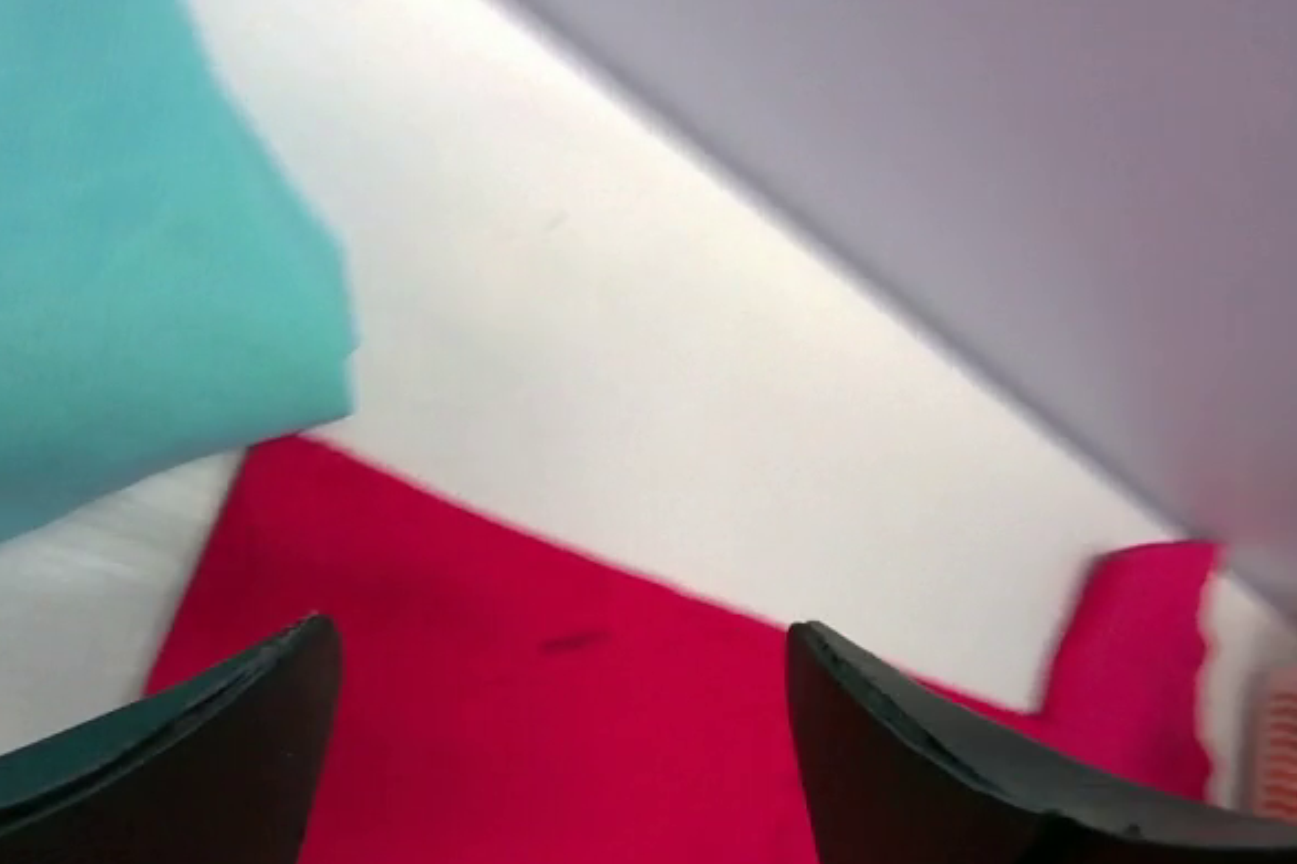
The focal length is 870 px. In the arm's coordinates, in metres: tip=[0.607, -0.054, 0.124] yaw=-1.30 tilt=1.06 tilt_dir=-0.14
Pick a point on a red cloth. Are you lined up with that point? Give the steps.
Red cloth: pixel (557, 858)
Going straight down, the gripper lands at: (360, 610)
Gap right in the image ≈ 0.067 m
Gap up in the image ≈ -0.078 m
Image right, in the arm's axes = (cos(yaw), sin(yaw)) = (cos(-1.30), sin(-1.30)) = (0.267, -0.964)
Image up, in the arm's axes = (-sin(yaw), cos(yaw)) = (0.964, 0.267)
Move = gap right · image right + gap up · image up = 0.067 · (0.267, -0.964) + (-0.078) · (0.964, 0.267) = (-0.057, -0.085) m
Goal = tip + move = (0.607, -0.054) + (-0.057, -0.085) = (0.550, -0.139) m
Length of the move = √((-0.057)² + (-0.085)²) = 0.102 m
Lined up (within 0.02 m)? 0.102 ≥ 0.02, so no
